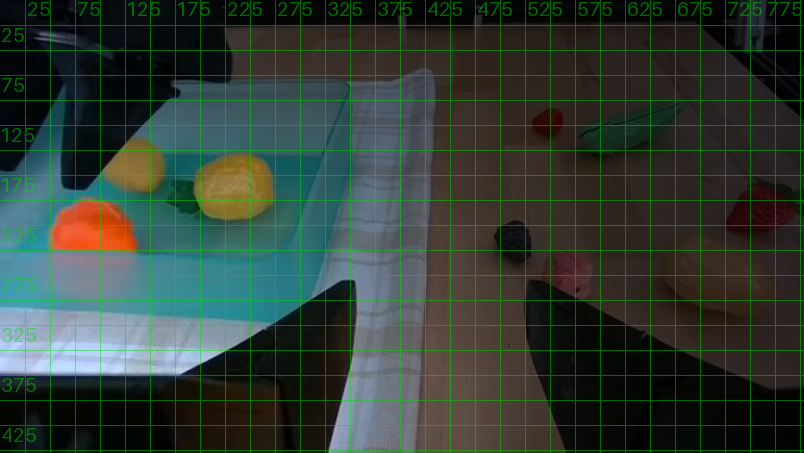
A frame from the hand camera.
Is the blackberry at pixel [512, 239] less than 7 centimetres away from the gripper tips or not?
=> No
